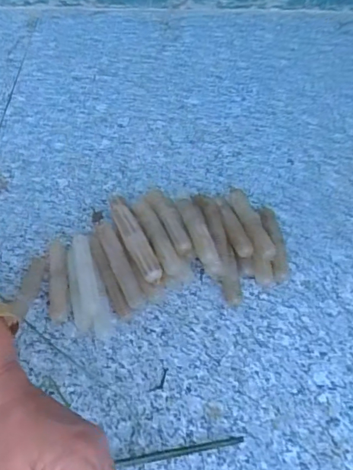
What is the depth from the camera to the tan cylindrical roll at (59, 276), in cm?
49.7
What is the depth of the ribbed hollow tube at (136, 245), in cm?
47.2
